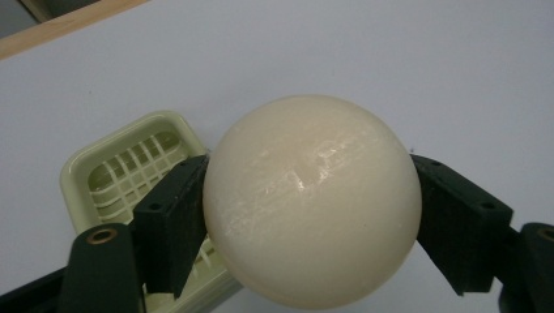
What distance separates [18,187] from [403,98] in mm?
302

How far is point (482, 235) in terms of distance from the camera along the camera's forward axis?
0.216 feet

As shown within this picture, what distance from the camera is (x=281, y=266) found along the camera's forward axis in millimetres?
68

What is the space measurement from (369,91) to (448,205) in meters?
0.179

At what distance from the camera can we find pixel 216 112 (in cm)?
23.2

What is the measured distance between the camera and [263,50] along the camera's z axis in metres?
0.264

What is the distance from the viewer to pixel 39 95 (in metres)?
0.244

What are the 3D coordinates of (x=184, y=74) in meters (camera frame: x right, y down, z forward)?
(-0.082, -0.073, 0.252)

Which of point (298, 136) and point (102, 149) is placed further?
point (102, 149)

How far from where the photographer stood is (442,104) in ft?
0.753

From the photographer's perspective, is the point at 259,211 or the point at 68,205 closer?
the point at 259,211

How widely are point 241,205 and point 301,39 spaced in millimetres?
233

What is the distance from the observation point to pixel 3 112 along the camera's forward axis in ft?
0.778

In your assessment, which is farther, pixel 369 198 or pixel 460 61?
pixel 460 61

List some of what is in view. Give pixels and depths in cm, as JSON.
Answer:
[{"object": "cream-coloured ball", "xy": [312, 201], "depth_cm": 7.1}, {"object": "pale green tray", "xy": [123, 176], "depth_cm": 18.8}]

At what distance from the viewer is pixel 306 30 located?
275 mm

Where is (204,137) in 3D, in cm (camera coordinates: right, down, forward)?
(-5.7, -1.5, 22.1)

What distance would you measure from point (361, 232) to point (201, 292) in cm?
10.5
